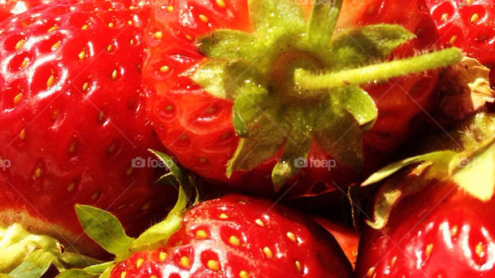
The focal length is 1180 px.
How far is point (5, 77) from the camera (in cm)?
15.8
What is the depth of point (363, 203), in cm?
15.6
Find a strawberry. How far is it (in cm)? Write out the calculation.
Pixel: (287, 55)
Opposite edges: (145, 87), (431, 26)
Size in pixels = sqrt((431 - 145)^2 + (87 - 26)^2) = 292 px
True size ≈ 3.6 cm
Distance = focal length * true size / size in pixels = 1180 * 3.6 / 292 = 14.5 cm
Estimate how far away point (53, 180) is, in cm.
15.4
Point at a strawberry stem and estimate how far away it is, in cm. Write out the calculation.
Pixel: (375, 71)
Opposite edges: (295, 84), (461, 56)
Size in pixels = sqrt((461 - 295)^2 + (84 - 56)^2) = 168 px
True size ≈ 2.0 cm
Distance = focal length * true size / size in pixels = 1180 * 2.0 / 168 = 14.0 cm
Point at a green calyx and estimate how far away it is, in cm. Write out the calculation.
Pixel: (302, 76)
Opposite edges: (207, 91), (456, 49)
Size in pixels = sqrt((456 - 207)^2 + (91 - 49)^2) = 253 px
True size ≈ 3.0 cm
Distance = focal length * true size / size in pixels = 1180 * 3.0 / 253 = 14.0 cm
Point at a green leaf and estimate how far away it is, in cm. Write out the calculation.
Pixel: (410, 162)
Opposite edges: (362, 181), (454, 150)
Size in pixels = sqrt((454 - 362)^2 + (181 - 150)^2) = 97 px
True size ≈ 1.2 cm
Distance = focal length * true size / size in pixels = 1180 * 1.2 / 97 = 14.6 cm
